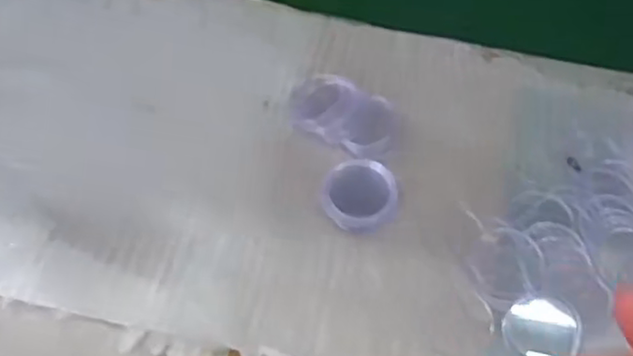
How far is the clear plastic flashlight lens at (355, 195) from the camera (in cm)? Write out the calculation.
Edge pixels: (321, 195), (399, 195)
True size ~ 5.0 cm
Size in pixels = 399 - 321 = 78 px
Focal length ~ 670 px
Distance = focal length * true size / size in pixels = 670 * 5.0 / 78 = 42.9 cm
